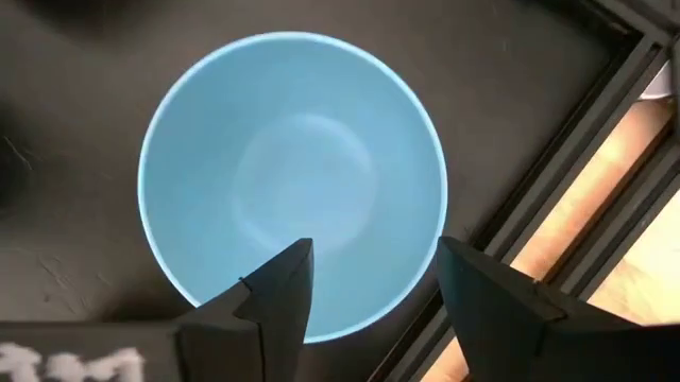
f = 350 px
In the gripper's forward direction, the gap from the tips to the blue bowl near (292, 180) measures 5.0 in.
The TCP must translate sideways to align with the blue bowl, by 1.8 in left.
